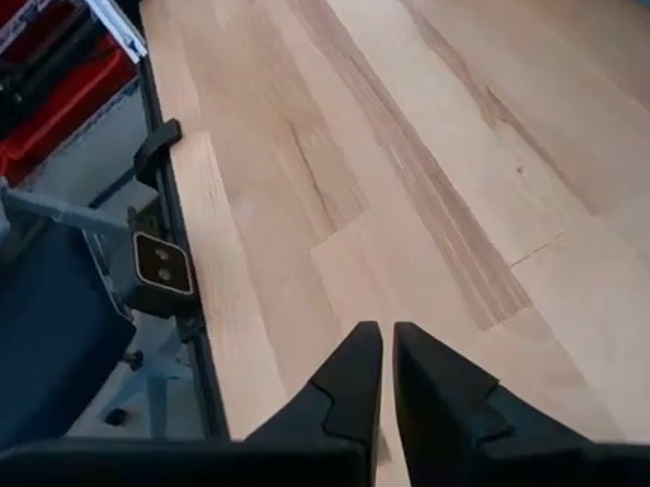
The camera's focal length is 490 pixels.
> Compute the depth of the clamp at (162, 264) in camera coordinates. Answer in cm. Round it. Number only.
33
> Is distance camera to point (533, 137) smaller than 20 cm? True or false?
False.
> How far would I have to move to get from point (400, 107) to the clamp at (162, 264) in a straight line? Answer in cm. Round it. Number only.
19
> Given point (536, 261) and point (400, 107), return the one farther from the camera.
point (400, 107)
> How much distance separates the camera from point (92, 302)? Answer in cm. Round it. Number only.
96
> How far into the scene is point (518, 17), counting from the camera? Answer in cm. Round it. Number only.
29
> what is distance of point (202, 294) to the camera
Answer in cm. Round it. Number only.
35
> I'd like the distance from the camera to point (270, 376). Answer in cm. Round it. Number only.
29
